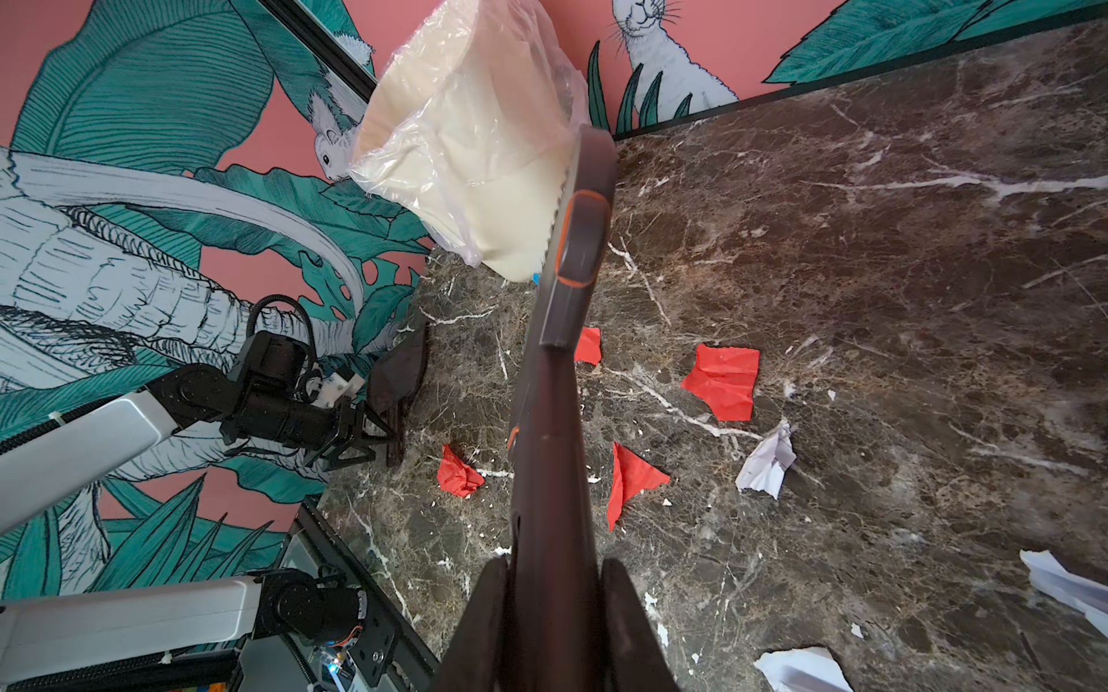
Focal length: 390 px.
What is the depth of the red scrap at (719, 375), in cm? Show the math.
Physical span ~ 6.3 cm
Opposite edges: (714, 415), (724, 347)
Apparent span = sqrt((724 - 714)**2 + (415 - 347)**2) = 69 px
Distance = focal length * physical span / apparent span = 390 * 6.3 / 69 = 35.6 cm
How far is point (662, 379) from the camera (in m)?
0.414
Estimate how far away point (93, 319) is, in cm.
54.5
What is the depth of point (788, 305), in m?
0.365
